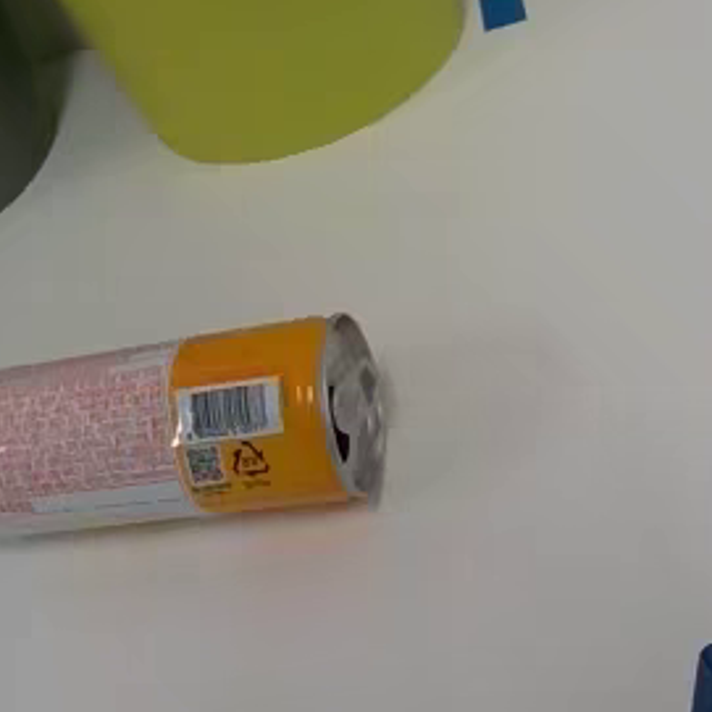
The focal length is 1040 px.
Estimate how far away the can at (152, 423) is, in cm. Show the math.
Real size ≈ 5.1 cm
Edges: (144, 349), (164, 524)
Size in pixels = √((164 - 144)² + (524 - 349)²) = 176 px
Depth = focal length · real size / size in pixels = 1040 · 5.1 / 176 = 30.1 cm
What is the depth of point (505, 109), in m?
0.411
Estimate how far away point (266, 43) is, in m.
0.399
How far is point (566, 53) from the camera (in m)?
0.424
